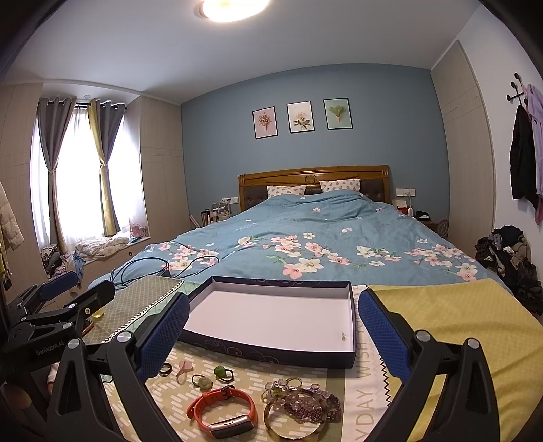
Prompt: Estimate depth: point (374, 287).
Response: 37 cm

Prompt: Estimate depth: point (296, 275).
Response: 62 cm

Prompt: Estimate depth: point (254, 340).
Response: 29 cm

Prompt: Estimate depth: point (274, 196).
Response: 226 cm

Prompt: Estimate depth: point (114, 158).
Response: 198 cm

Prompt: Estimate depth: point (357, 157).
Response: 213 cm

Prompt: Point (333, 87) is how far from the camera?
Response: 197 cm

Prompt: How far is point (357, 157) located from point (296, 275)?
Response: 202 cm

